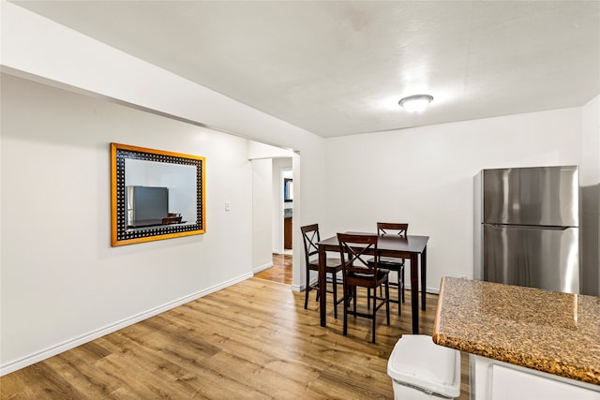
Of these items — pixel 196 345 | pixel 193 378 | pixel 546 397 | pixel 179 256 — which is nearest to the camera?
pixel 546 397

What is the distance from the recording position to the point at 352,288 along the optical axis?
11.0 ft

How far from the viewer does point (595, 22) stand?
5.49 feet

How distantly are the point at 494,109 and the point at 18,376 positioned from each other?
5120 mm

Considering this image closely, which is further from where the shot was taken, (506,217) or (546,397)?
(506,217)

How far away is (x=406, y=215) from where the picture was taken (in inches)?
166

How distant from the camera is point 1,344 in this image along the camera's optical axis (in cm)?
225

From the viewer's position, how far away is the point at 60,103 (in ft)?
8.48

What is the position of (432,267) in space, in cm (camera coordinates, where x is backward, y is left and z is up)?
(-400, -184, -94)

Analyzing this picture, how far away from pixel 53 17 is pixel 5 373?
2624 mm

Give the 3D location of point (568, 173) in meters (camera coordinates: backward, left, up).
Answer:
(-2.70, -2.51, 0.25)

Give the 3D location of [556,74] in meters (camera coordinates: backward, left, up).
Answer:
(-2.38, -2.11, 1.03)

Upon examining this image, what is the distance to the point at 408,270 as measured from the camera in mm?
4195

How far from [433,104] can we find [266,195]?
3229 millimetres

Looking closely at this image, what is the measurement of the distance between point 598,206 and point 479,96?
5.42ft

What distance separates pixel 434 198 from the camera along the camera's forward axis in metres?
4.00

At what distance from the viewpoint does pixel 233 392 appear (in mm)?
2066

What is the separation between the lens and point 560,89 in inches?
106

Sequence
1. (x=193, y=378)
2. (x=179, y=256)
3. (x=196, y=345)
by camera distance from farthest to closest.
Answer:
(x=179, y=256) → (x=196, y=345) → (x=193, y=378)

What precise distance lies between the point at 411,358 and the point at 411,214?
9.84ft

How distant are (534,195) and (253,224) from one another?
3.88m

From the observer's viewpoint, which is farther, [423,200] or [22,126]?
[423,200]

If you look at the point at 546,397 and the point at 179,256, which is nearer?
the point at 546,397
